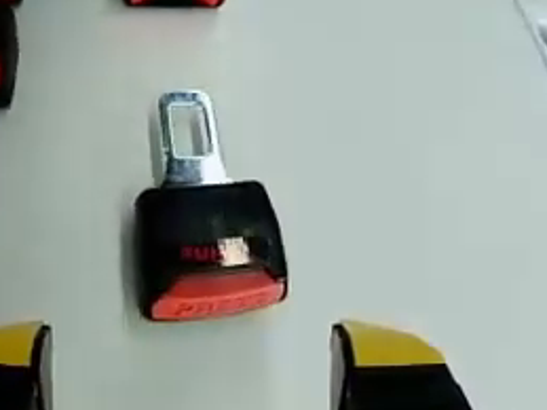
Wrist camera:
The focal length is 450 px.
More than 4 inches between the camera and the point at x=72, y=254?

Yes

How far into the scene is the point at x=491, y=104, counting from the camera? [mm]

271 millimeters

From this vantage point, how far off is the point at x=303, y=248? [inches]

7.4 inches

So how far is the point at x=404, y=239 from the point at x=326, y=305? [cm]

5.3 centimeters

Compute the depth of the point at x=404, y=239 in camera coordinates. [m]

0.210 meters

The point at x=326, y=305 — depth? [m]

0.185 meters

